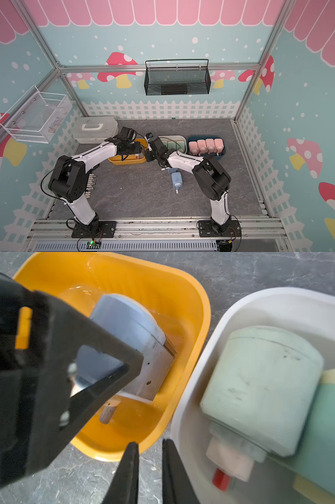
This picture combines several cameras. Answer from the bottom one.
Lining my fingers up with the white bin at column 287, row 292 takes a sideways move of 4 inches right.
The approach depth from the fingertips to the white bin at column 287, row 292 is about 4 inches.
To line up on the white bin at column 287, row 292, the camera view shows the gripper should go up.
